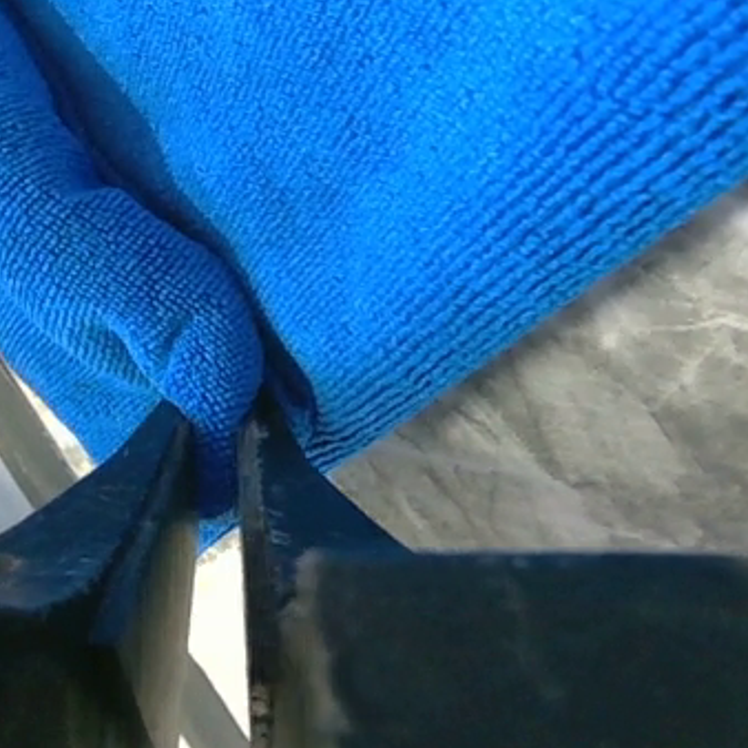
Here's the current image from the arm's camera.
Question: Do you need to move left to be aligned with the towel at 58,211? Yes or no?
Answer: Yes.

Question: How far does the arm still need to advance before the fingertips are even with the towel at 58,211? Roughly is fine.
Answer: 1 centimetre ahead.

